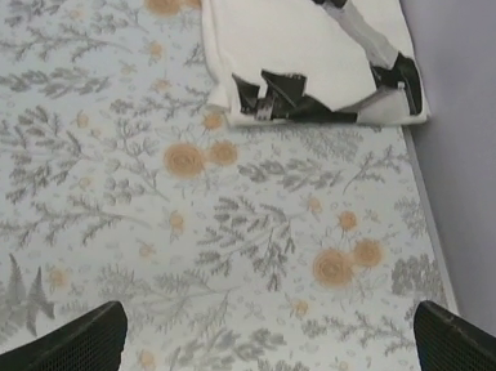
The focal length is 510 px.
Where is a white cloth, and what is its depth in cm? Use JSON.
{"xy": [263, 23], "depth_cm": 55.0}
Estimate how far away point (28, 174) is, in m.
0.47
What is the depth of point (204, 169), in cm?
50.4
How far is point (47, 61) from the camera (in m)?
0.51
